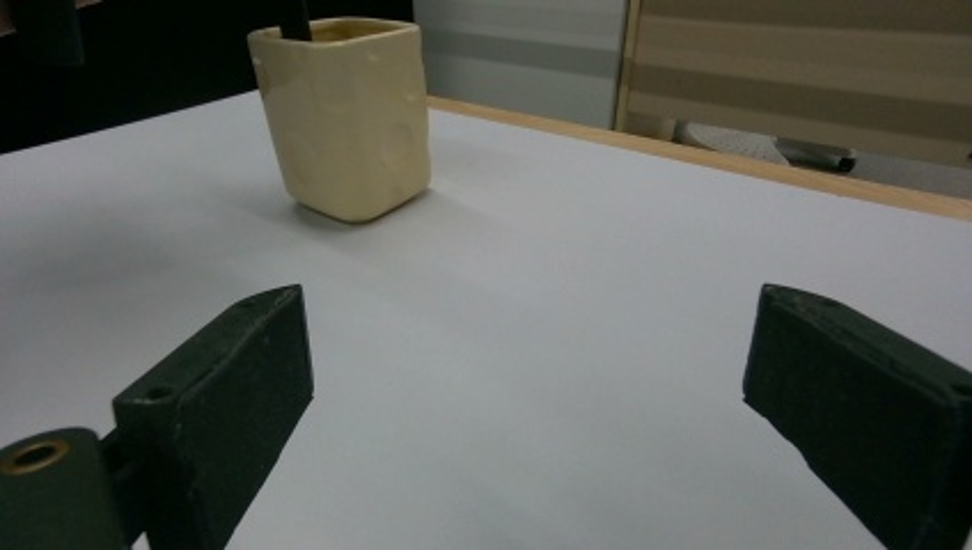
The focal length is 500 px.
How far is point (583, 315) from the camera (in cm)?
24.2
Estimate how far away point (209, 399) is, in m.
0.07
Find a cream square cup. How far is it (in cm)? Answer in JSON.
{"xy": [342, 83], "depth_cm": 26.7}
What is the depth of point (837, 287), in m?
0.26
